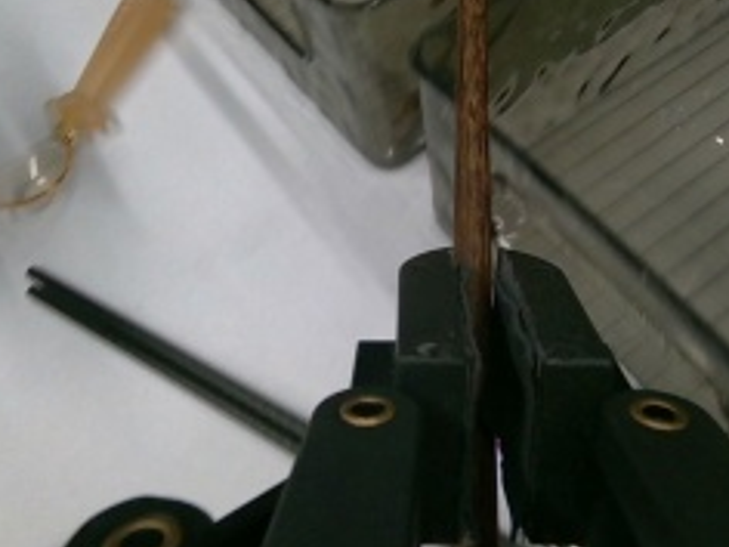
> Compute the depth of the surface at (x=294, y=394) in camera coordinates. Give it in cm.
It's 21.5 centimeters away.
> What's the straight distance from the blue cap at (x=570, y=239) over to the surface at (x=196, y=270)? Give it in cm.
I can't find the blue cap in this picture.
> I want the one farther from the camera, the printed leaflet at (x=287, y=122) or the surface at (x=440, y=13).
I don't see any printed leaflet in this image.
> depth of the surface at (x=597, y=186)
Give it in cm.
Looks like 23.2 centimeters.
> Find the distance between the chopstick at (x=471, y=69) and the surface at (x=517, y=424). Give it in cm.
Best guess: 7.5 centimeters.
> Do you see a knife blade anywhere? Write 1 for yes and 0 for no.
0
